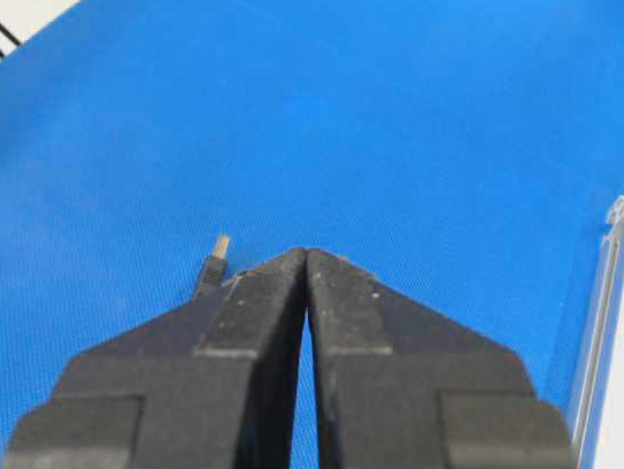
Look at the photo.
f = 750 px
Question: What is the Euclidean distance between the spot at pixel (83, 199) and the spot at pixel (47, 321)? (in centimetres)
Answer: 5.4 cm or so.

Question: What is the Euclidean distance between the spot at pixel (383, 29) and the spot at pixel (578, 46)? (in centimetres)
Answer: 11.5 cm or so.

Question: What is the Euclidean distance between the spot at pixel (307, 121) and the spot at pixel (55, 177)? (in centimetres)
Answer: 11.0 cm or so.

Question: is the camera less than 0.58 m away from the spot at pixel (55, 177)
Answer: yes

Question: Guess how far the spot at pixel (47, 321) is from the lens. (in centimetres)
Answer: Estimated at 24.3 cm.

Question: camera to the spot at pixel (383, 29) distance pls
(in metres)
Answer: About 0.388 m.

